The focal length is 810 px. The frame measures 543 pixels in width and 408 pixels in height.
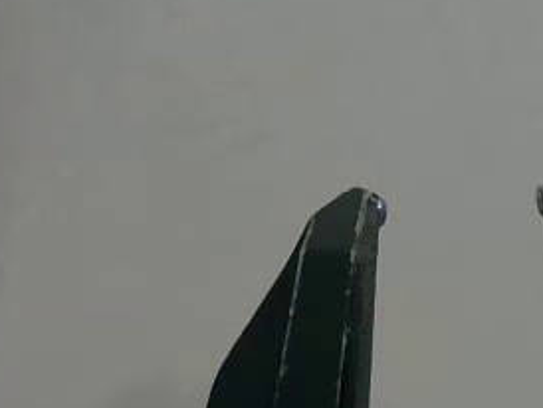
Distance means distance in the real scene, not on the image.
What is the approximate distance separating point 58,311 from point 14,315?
0.063ft

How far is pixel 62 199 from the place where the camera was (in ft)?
1.314

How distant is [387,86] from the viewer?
39.8 cm

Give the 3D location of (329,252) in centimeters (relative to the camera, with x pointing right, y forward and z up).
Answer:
(0.6, 8.7, -0.5)

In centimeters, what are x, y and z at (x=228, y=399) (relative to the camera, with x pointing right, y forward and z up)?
(-0.3, 7.6, -1.7)

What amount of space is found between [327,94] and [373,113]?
2.6cm

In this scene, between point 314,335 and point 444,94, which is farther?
point 444,94

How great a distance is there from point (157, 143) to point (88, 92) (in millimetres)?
50

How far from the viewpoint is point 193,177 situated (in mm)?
394

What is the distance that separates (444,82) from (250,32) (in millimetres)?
106

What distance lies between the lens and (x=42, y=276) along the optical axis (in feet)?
1.261

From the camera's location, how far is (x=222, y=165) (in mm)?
394

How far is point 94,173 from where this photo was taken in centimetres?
40.4

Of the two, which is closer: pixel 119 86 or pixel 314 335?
pixel 314 335

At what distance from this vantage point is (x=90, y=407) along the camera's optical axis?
353 mm

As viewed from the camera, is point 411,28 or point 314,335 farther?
point 411,28

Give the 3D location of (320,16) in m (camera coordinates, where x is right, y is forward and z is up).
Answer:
(0.025, 0.425, 0.098)

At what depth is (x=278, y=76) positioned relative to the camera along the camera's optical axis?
16.24 inches

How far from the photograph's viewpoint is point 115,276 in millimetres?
378

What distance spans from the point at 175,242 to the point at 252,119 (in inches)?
2.78

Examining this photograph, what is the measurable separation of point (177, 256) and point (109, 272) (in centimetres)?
3.0
